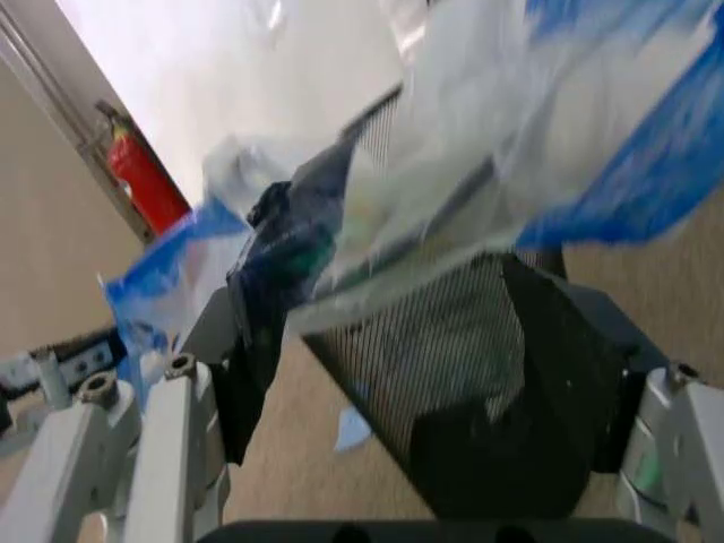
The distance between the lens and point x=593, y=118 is 15.5 cm.
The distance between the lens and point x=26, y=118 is 181.0 cm.
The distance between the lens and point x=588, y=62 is 15.2 cm.
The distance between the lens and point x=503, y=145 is 16.3 cm.
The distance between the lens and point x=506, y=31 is 16.3 cm.
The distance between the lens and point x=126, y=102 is 79.9 cm.
